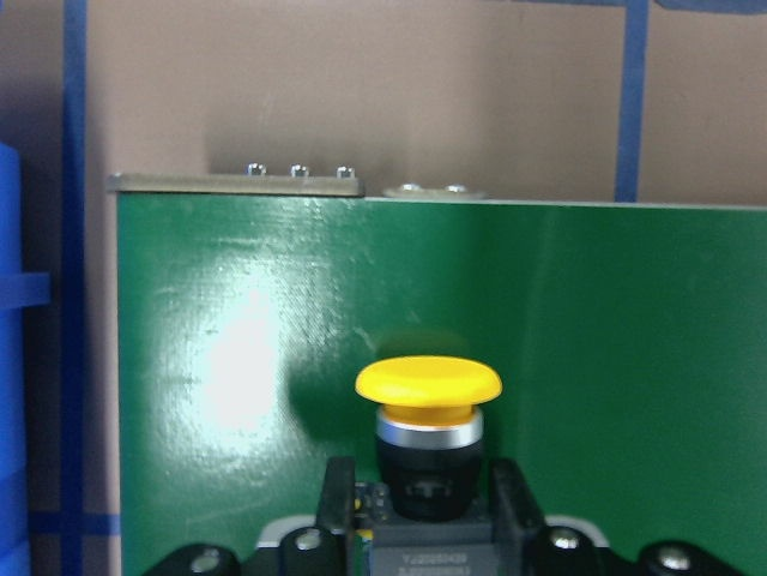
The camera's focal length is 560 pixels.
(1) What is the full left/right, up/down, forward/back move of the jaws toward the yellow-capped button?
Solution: left by 0.0 inches; up by 1.2 inches; forward by 0.0 inches
